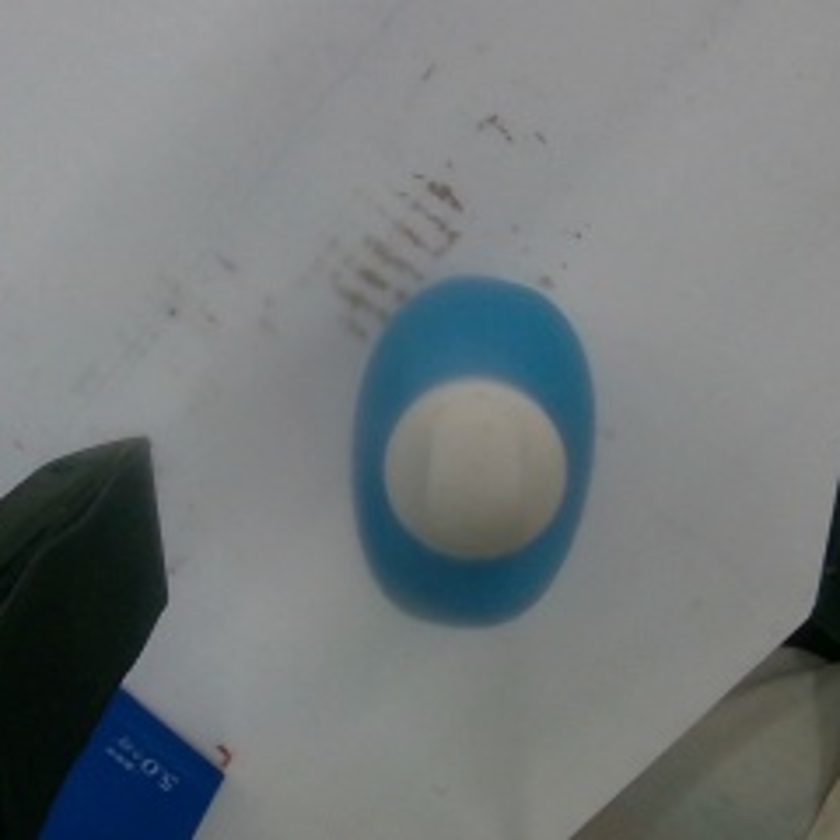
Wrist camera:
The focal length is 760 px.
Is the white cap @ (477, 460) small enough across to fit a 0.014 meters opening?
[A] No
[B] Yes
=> A
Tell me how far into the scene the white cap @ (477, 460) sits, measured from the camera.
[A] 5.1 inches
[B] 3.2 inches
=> A
